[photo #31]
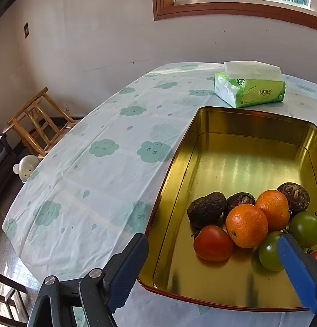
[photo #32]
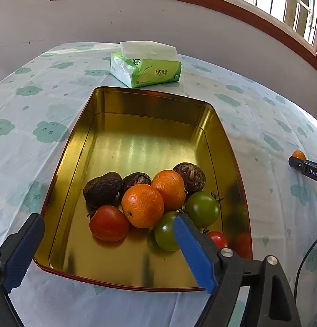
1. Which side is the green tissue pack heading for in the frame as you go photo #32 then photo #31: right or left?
Right.
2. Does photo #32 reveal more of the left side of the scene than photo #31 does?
No.
